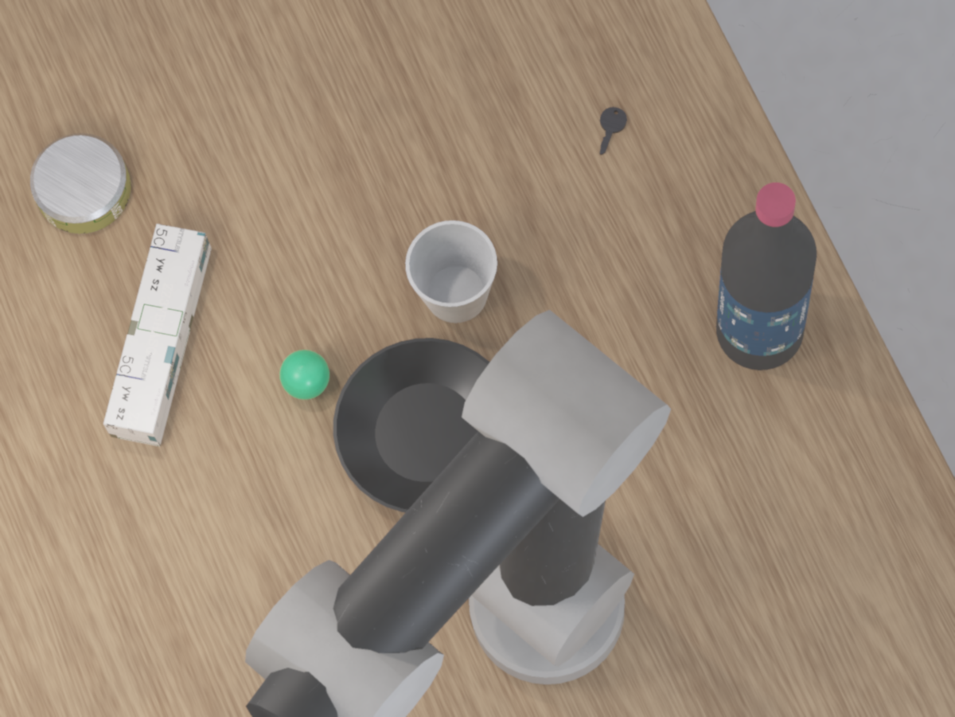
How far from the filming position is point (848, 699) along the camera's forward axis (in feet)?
7.927

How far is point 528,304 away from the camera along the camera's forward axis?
254.0cm

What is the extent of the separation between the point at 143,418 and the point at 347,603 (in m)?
0.459

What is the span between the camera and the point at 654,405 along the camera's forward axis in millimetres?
1993

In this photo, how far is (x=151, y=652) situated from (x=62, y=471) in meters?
0.181

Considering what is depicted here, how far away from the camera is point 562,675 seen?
94.65 inches

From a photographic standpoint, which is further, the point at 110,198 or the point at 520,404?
the point at 110,198

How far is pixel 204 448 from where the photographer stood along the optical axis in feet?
8.247

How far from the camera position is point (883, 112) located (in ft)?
10.597

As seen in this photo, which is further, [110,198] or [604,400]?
[110,198]

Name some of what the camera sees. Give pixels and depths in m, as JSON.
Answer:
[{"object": "bottle", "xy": [765, 282], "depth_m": 2.322}, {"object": "can", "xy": [80, 183], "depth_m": 2.560}]

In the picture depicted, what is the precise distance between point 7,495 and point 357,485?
12.02 inches

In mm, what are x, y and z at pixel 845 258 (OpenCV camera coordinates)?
(401, -109, 3178)

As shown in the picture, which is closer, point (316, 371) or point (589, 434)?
point (589, 434)

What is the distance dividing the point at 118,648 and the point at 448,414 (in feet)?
1.125

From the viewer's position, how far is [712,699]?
242.2cm

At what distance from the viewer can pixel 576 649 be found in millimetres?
2362

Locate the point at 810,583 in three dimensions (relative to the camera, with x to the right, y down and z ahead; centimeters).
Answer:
(27.9, 18.9, 244.9)
